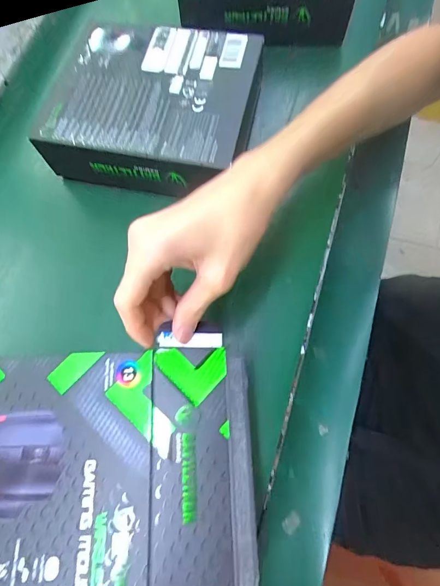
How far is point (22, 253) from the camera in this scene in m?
0.341

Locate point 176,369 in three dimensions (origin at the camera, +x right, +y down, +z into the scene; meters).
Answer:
(-0.032, 0.055, 0.255)

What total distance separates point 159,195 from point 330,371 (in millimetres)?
226

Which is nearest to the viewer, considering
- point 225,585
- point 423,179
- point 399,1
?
point 225,585

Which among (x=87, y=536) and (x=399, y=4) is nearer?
(x=87, y=536)

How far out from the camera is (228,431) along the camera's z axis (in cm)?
24.4

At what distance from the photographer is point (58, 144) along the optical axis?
1.016 feet

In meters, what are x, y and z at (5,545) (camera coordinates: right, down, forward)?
(-0.134, 0.158, 0.219)

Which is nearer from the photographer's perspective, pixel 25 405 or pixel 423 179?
pixel 25 405

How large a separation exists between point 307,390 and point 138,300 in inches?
6.33

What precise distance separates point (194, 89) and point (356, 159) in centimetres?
16.9

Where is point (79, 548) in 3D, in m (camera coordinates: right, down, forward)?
(-0.088, 0.160, 0.219)

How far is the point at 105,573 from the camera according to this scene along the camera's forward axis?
21.4 centimetres

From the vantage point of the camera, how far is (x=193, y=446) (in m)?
0.241

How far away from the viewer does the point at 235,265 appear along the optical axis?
0.744ft

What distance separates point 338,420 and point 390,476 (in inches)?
6.85

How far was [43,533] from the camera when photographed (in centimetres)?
22.1

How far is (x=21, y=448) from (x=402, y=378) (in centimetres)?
38.6

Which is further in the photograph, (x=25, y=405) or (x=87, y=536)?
(x=25, y=405)

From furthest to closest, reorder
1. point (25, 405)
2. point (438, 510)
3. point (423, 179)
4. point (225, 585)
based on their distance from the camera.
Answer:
point (423, 179) → point (438, 510) → point (25, 405) → point (225, 585)

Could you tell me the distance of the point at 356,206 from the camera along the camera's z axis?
13.60 inches

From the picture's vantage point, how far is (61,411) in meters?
0.243

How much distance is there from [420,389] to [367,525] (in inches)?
6.28
